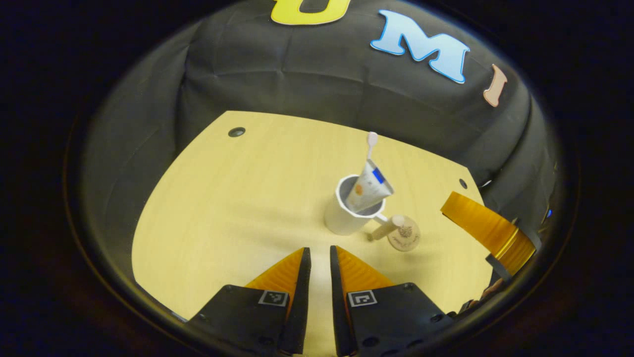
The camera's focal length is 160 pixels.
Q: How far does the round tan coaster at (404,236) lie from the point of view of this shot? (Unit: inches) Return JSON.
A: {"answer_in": 12.8}
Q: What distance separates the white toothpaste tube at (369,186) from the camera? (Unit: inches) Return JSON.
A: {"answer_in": 7.6}
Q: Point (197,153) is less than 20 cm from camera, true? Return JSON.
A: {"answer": false}
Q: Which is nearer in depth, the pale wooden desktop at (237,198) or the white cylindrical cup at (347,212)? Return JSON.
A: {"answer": "white cylindrical cup"}
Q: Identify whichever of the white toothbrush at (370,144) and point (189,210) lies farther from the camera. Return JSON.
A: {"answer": "point (189,210)"}
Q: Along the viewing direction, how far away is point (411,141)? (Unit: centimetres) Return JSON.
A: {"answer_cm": 63.5}
